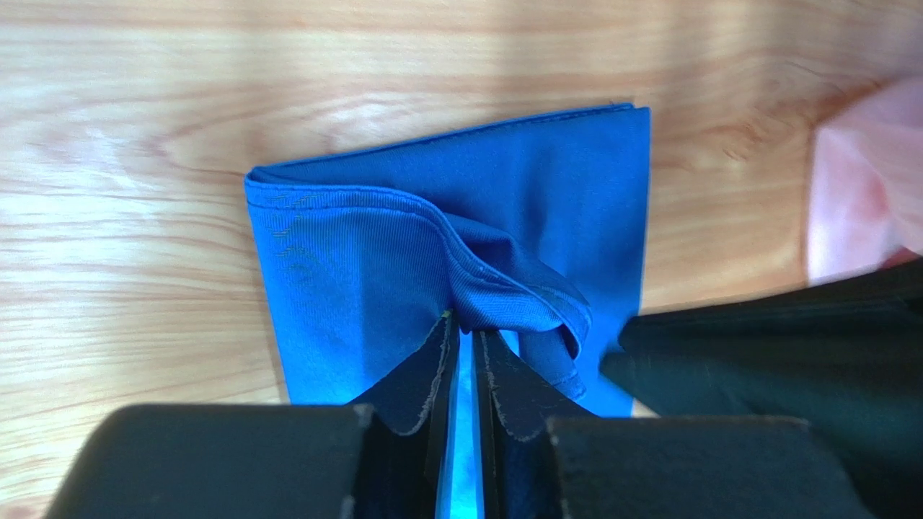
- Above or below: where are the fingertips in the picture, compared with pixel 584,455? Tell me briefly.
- In the picture, the fingertips are above pixel 584,455.
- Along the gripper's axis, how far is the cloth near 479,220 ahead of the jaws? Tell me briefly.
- The cloth near 479,220: 2.9 cm.
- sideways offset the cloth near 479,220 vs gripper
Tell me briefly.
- 0.4 cm right.
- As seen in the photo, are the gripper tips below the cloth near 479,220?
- Yes.
